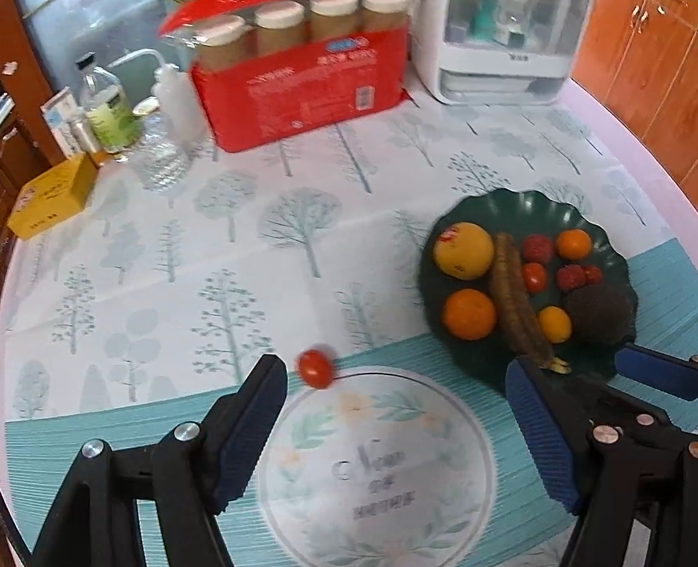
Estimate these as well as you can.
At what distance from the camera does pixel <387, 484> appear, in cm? About 26.1cm
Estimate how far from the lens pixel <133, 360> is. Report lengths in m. About 0.328m
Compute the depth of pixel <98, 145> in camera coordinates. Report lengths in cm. About 46.6cm
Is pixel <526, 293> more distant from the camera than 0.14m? Yes
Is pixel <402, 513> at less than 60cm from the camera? Yes
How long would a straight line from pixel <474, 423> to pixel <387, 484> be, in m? About 0.092m
